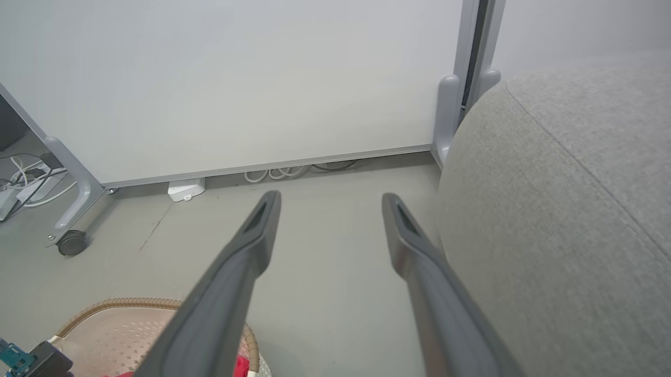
1. Which is the more distant of the seat near [566, 209] and point [86, 274]?
point [86, 274]
2. Is the small white box near [185, 189] in excess of 200 centimetres from the lens?
no
3. i need the depth for point [107, 214]
No need to be exact. Don't use digits.
seventy-three centimetres
4. Work out whether point [537, 119] or point [186, 156] is the more distant one.
point [186, 156]
5. Find the depth of the white panel near [236, 79]. No need to be exact. Don't use digits.
fifty-two centimetres
6. For point [289, 233] and point [195, 185], whose distance to the camera is larger?
point [195, 185]
7. how far away is the small white box near [185, 189] from the white panel near [236, 79]
No need to be exact. Don't use digits.
thirty-seven centimetres
